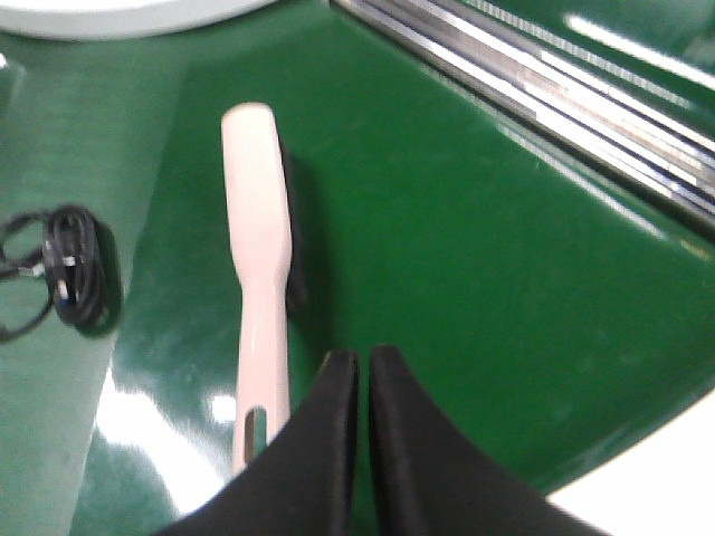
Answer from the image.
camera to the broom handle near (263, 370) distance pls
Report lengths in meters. 0.262
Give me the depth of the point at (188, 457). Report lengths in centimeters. 31.7
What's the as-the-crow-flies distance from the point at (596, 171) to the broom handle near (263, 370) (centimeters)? 28.2
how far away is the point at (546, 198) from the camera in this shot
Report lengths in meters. 0.393
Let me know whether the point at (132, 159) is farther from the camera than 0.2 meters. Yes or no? yes
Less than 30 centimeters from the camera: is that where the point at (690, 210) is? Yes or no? no
